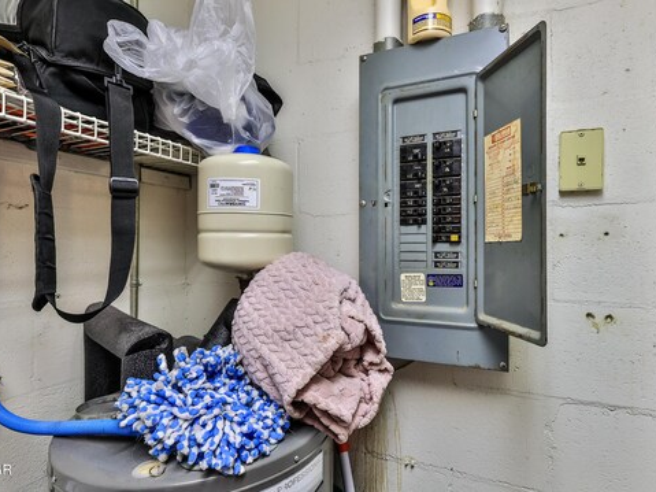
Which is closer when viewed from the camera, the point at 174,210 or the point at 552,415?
the point at 552,415

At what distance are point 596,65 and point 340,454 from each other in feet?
3.57

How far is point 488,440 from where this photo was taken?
2.97 ft

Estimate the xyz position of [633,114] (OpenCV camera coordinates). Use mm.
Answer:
(639, -275, 760)

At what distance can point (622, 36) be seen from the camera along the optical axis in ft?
2.52

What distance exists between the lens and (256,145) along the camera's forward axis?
0.99 meters

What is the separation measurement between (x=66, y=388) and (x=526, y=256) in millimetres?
1057

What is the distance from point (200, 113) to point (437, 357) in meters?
0.80

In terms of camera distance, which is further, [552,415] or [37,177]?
[552,415]

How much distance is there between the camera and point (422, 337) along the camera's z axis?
2.98 feet

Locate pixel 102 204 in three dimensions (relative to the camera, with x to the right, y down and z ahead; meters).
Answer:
(-0.57, -0.10, 1.03)

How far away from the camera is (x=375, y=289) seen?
3.19ft

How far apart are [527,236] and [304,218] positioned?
0.62m

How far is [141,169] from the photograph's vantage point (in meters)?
1.14

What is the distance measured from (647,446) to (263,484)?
2.54 ft

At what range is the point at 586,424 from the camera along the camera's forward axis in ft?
2.64

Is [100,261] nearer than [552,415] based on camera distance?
No

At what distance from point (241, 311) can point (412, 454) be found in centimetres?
60

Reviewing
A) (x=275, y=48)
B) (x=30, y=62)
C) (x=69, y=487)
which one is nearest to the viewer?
(x=69, y=487)

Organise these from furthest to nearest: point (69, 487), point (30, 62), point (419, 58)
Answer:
point (419, 58), point (30, 62), point (69, 487)

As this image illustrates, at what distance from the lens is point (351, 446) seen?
3.54ft

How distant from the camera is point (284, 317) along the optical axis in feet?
2.54

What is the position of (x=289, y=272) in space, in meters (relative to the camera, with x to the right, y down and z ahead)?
(-0.08, 0.06, 0.85)
